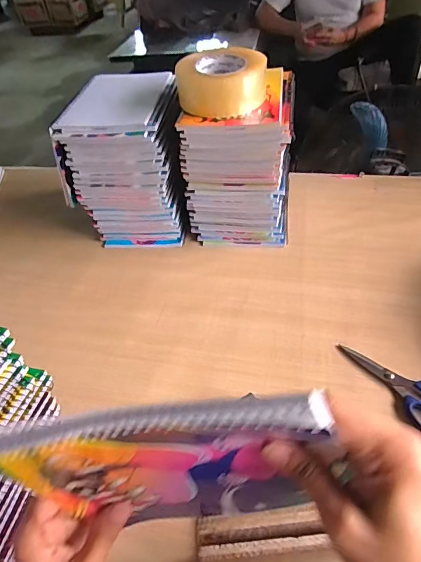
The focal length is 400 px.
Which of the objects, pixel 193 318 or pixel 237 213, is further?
pixel 237 213

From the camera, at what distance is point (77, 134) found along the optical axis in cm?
61.0

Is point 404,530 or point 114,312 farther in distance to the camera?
point 114,312

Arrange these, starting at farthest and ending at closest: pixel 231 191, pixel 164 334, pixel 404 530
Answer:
pixel 231 191 > pixel 164 334 > pixel 404 530

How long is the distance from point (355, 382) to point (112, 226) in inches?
19.47

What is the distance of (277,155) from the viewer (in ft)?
1.942

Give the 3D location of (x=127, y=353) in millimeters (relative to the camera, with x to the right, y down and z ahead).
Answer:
(-120, 105, 583)

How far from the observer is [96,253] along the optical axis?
0.764 m

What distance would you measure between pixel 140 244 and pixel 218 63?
334 millimetres

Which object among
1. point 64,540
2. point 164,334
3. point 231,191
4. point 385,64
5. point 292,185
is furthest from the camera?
point 385,64

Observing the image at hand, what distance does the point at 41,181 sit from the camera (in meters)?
1.026

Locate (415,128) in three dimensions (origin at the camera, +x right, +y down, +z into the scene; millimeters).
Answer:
(1156, -859, 2258)

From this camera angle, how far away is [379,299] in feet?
1.991

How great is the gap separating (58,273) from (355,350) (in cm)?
51.2

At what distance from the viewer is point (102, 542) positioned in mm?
271

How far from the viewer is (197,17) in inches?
92.11

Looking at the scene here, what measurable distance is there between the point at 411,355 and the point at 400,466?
15.23 inches

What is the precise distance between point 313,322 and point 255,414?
1.424 ft

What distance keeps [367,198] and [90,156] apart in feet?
1.738

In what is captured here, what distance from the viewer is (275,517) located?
0.314 m

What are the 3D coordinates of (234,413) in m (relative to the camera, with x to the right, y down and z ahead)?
(0.011, 0.058, 0.174)

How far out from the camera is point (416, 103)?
2205mm

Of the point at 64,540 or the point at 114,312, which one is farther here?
the point at 114,312
